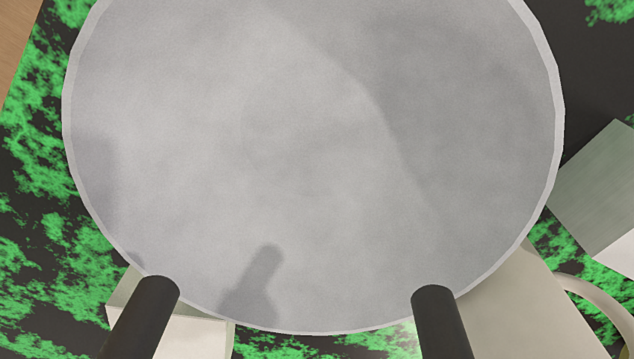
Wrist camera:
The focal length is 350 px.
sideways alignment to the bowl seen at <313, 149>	Right 0.002 m
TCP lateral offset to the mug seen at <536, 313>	Right 0.104 m
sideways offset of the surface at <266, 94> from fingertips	Left 0.021 m
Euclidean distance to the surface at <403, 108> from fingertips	0.107 m
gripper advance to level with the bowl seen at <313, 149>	0.093 m
